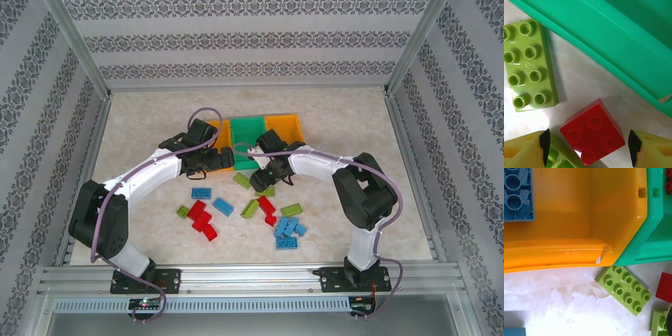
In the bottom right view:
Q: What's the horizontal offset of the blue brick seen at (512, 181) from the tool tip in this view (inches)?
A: That's 2.1 in to the left.
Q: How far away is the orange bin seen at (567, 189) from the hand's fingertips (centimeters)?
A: Estimated at 12.7 cm.
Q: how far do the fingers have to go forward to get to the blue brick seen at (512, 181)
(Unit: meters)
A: Roughly 0.090 m ahead of the tips.
